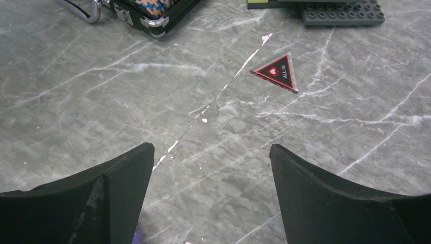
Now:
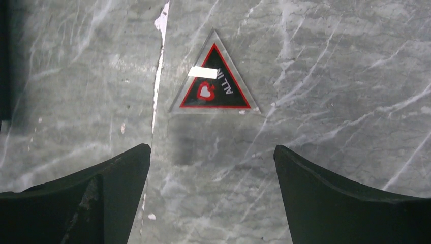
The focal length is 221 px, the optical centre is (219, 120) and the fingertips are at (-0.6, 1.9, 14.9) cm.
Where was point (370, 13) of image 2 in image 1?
[359, 77]
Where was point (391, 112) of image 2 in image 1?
[362, 123]
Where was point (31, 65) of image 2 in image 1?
[191, 23]
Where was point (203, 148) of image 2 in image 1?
[258, 96]
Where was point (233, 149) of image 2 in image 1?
[274, 104]
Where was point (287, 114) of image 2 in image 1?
[309, 101]
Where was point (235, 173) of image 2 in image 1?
[270, 117]
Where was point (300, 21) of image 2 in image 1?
[328, 66]
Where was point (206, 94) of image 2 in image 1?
[273, 72]
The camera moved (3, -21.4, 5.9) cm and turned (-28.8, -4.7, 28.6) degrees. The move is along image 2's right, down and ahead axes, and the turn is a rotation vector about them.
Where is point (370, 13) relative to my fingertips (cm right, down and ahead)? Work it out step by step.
In image 1: (359, 77)
Lens distortion: small
Corrected for the turn = (359, 77) rotated by (28.8, 4.7, -28.6) degrees = (358, -181)
Shift in y = -181 - 13 = -194 px
Pixels from centre = -181 - 120 = -301 px
Depth = (focal length · move down - pixels from centre · move ahead) / shift = (221 · (-21.4) - (-301) · 5.9) / (-194) = (-4729.4 - (-1775.9)) / (-194) = -2953.5 / (-194) = 15.2 cm
Right of the camera ≈ 10.5 cm
Down from the camera ≈ -7.5 cm
Offset = (right, down, depth) - fingertips = (10.5, -7.5, 15.2) - (-0.6, 1.9, 14.9) = (11.1, -9.4, 0.3) cm
Between the fingers? no
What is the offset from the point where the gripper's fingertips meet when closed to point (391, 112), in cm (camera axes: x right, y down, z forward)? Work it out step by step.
In image 1: (362, 123)
Lens distortion: small
Corrected for the turn = (362, 123) rotated by (28.8, 4.7, -28.6) degrees = (374, -101)
Shift in y = -101 - 112 = -213 px
Pixels from centre = -101 - 120 = -221 px
Depth = (focal length · move down - pixels from centre · move ahead) / shift = (221 · (-21.4) - (-221) · 5.9) / (-213) = (-4729.4 - (-1303.9)) / (-213) = -3425.5 / (-213) = 16.1 cm
Right of the camera ≈ 12.7 cm
Down from the camera ≈ -0.7 cm
Offset = (right, down, depth) - fingertips = (12.7, -0.7, 16.1) - (-0.6, 1.9, 14.9) = (13.3, -2.6, 1.2) cm
Between the fingers? no
